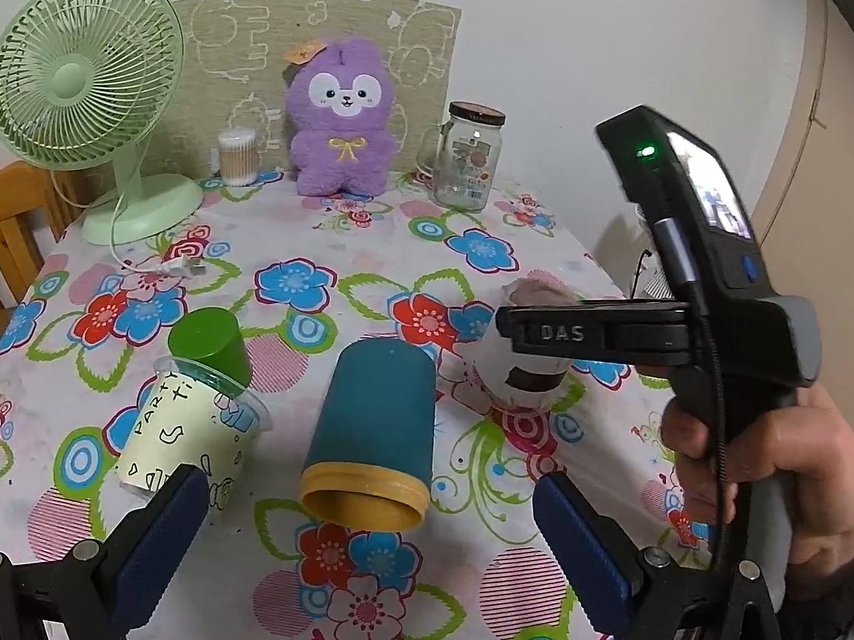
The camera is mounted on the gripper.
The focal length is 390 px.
Which way should the wrist shift in the image, right or left, to go from hovering above the green cup at 210,341 to hovering above the teal tumbler?
A: left
B: right
B
Rejecting the object shown higher in the frame, which of the cream paper cup at 187,433 or the purple plush would be chosen?
A: the cream paper cup
B: the purple plush
A
For a person standing where the camera is and facing the same way, which hand, left or right, is nearer to the green cup at 210,341?
A: left
B: right
A
If the column index for the purple plush were accidentally copied from the cream paper cup at 187,433, would it be too small or too large, with columns numbered left to right?
A: too large
B: too small
B
Turn the image a quarter turn counterclockwise. Which of the teal tumbler or the purple plush would then be further right?
A: the purple plush
B: the teal tumbler
B
Suppose the purple plush and the cream paper cup at 187,433 were shifted, keeping their distances from the camera, so it looked straight through both. Which would be at the back, the purple plush or the cream paper cup at 187,433?
A: the purple plush
B: the cream paper cup
A
